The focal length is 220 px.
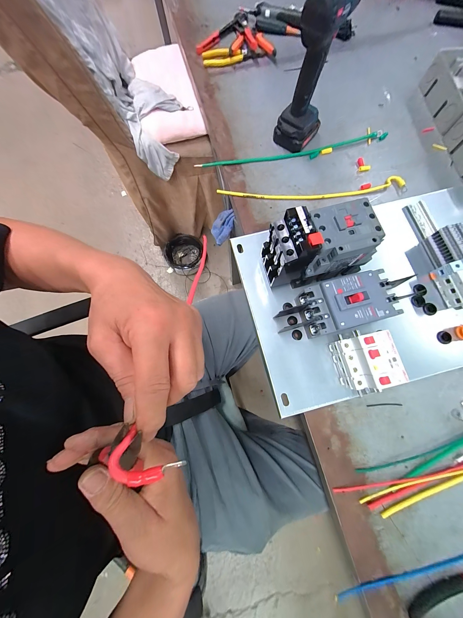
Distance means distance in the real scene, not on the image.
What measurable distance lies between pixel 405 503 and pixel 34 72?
3.591ft

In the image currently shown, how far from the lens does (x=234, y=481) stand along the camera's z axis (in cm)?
39.2

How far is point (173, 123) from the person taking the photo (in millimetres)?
693

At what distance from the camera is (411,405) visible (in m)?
0.353

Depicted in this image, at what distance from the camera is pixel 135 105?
0.696 meters

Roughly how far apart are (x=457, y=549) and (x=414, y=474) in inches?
3.97

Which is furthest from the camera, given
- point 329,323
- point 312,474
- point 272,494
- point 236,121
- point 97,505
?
point 236,121

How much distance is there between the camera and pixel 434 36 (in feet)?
1.909

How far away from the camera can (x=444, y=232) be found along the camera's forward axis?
0.371m

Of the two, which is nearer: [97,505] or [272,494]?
[97,505]

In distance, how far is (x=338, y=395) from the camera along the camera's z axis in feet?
1.139

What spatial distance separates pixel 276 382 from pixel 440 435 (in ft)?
0.875

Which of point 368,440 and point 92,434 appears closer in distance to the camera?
point 92,434

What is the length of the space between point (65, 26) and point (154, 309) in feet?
2.707

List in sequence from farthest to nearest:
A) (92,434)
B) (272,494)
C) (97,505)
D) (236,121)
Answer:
1. (236,121)
2. (272,494)
3. (92,434)
4. (97,505)

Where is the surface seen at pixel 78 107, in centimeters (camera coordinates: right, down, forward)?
(-39.2, -51.7, 55.7)

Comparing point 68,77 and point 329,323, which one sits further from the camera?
point 68,77

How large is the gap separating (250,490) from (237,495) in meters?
0.025

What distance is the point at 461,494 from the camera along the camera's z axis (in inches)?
12.95

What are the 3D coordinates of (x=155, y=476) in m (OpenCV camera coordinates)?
(-0.047, 0.105, 0.136)

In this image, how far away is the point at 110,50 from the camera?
638mm

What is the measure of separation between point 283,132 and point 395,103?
1.049 feet

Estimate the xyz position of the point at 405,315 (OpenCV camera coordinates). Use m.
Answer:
(0.338, 0.014, 0.421)
